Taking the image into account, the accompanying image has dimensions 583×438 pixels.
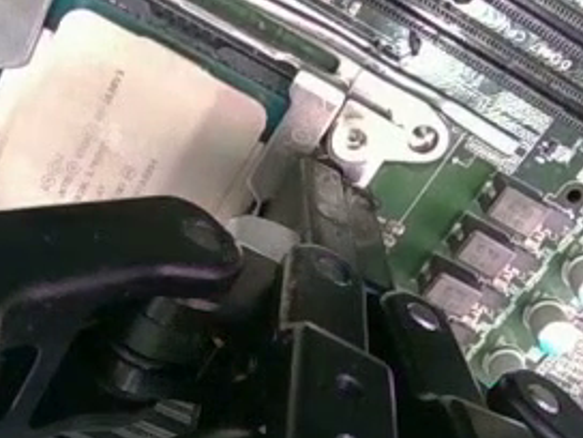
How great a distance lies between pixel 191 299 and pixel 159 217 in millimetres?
12

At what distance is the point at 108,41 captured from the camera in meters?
0.14

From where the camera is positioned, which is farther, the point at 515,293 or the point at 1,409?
the point at 515,293

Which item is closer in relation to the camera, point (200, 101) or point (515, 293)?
point (200, 101)

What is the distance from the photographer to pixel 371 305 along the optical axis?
0.13m

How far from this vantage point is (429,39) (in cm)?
15.0

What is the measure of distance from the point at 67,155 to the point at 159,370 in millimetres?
58

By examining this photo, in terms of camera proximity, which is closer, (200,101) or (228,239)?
(228,239)

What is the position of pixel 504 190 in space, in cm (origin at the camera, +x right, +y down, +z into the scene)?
(3.9, -0.5, 15.9)

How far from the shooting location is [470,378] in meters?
0.12

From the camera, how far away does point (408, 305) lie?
13.0 cm

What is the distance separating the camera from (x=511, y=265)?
0.566 ft

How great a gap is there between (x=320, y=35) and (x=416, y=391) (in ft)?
0.23

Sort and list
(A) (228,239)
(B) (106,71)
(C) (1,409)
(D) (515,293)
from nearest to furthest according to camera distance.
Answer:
1. (C) (1,409)
2. (A) (228,239)
3. (B) (106,71)
4. (D) (515,293)

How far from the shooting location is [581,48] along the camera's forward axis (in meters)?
0.15

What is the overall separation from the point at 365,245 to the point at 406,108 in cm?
2.8

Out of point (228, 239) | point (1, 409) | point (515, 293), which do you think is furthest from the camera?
point (515, 293)

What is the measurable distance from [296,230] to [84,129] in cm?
4.3

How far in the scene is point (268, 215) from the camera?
153mm

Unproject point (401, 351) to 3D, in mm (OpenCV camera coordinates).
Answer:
(15, 18, 116)

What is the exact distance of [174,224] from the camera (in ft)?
0.37

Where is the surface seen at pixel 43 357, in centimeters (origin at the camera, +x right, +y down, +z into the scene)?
(-2.8, 1.5, 9.3)
